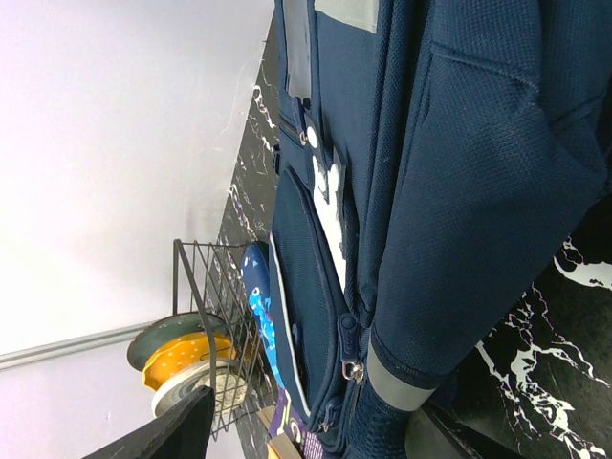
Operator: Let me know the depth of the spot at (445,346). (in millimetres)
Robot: 85 mm
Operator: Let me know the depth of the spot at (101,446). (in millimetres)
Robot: 29 mm
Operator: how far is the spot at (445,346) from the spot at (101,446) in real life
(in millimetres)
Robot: 73 mm
